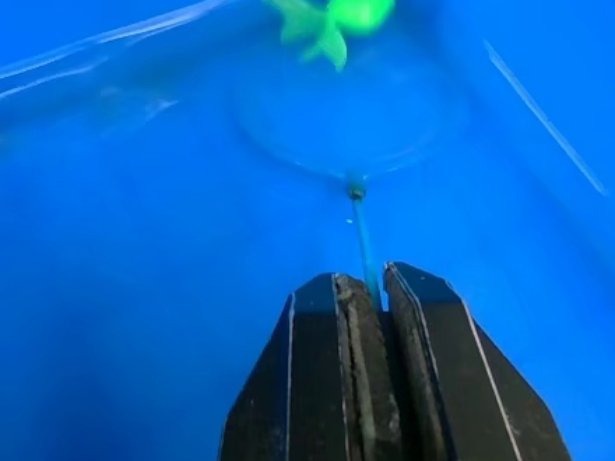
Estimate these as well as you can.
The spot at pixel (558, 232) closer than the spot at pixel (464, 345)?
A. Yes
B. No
B. No

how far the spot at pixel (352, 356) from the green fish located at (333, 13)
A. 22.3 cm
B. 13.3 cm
B. 13.3 cm

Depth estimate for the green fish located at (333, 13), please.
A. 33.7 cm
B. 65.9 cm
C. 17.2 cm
C. 17.2 cm

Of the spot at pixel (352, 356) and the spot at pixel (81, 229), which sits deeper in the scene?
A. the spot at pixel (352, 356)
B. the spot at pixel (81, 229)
B. the spot at pixel (81, 229)

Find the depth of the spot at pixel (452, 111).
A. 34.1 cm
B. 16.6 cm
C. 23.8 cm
B. 16.6 cm

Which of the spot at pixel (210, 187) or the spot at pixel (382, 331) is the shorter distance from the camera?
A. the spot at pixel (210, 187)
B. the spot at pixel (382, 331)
B. the spot at pixel (382, 331)

